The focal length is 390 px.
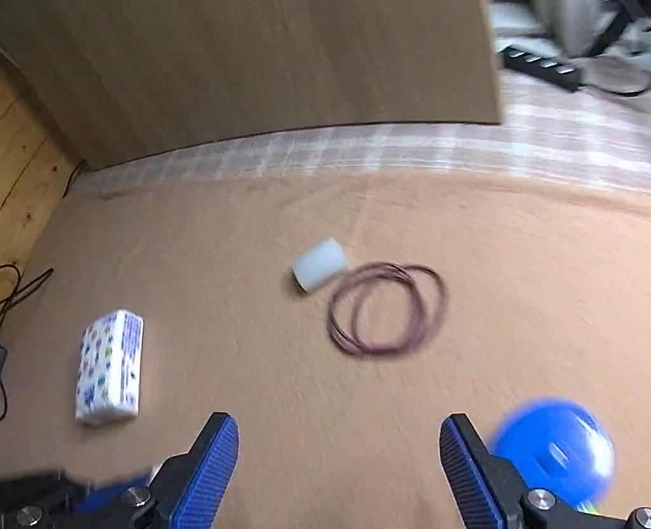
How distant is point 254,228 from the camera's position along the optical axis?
0.894 feet

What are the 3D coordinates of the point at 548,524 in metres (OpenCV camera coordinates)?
(0.046, 0.051, 0.057)

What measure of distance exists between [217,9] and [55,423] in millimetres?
386

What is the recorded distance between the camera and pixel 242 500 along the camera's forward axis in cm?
17.4

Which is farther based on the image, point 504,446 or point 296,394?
point 296,394

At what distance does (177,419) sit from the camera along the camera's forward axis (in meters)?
0.22

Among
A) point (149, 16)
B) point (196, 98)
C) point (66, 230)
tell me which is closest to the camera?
point (149, 16)

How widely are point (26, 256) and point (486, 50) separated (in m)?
0.66

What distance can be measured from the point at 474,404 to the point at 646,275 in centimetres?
11.0

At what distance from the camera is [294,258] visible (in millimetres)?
241

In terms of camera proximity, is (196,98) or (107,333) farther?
(196,98)

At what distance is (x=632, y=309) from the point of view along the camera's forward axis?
0.14 m

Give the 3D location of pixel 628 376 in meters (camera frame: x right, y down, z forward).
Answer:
(0.133, 0.044, 0.128)

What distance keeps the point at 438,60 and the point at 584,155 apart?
112 millimetres

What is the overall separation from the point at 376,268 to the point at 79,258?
0.36 metres

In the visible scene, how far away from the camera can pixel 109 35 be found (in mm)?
323

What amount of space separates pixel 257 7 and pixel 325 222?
0.18 m

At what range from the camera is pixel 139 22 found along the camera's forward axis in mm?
297

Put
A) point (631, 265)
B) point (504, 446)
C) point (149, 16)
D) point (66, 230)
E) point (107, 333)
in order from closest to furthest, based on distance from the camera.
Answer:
point (504, 446)
point (631, 265)
point (107, 333)
point (149, 16)
point (66, 230)

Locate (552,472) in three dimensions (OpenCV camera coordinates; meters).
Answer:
(0.084, 0.073, 0.110)

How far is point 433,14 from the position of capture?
0.676 feet

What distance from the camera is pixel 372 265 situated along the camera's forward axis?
0.704 feet

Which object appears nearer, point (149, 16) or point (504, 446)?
point (504, 446)
